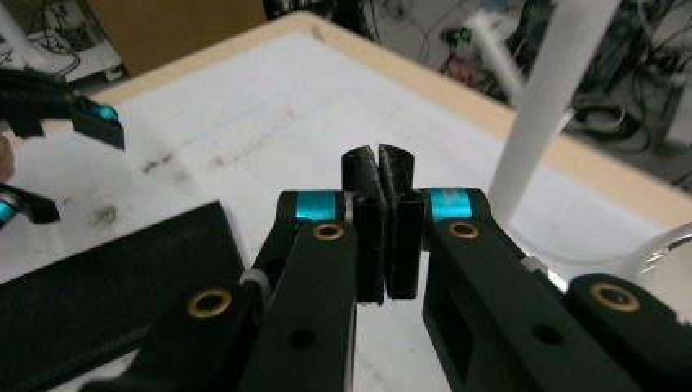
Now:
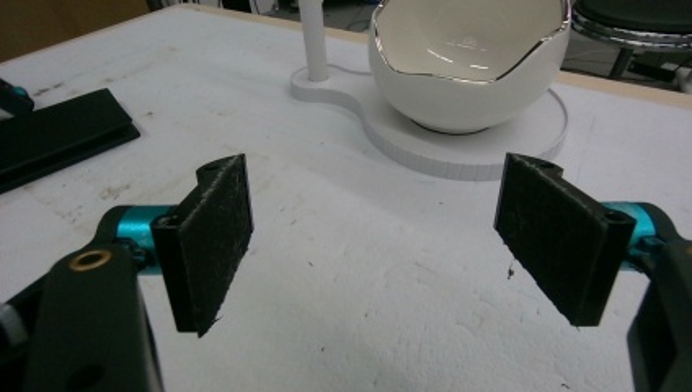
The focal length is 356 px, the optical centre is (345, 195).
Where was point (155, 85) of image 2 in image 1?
[271, 186]
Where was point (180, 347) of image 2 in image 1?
out of view
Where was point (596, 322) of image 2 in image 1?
on the gripper
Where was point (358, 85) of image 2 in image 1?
hidden
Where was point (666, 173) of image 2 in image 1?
out of view
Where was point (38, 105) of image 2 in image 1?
[143, 195]
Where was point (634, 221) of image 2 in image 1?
on the gripper
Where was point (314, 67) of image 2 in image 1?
hidden
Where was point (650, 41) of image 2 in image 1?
out of view
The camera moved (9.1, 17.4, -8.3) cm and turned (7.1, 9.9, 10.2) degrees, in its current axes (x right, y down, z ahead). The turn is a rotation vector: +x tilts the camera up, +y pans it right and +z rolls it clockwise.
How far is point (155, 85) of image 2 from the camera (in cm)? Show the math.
Same point in image 1: (271, 186)
Lens distortion: small
With the camera's turn undone = (271, 186) rotated by (-7.1, -9.9, -10.2) degrees = (207, 251)
Parallax in y = 251 - 85 = 166 px
Pixels from centre = 251 - 195 = 56 px
Depth = (focal length × move down - pixels from centre × move ahead) / parallax = (356 × 17.4 - 56 × (-8.3)) / 166 = (6194.4 - (-464.8)) / 166 = 6659.2 / 166 = 40.1 cm
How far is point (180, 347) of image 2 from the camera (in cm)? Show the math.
Same point in image 1: out of view, so can't triangulate
Depth by eye ≈ 17.8 cm
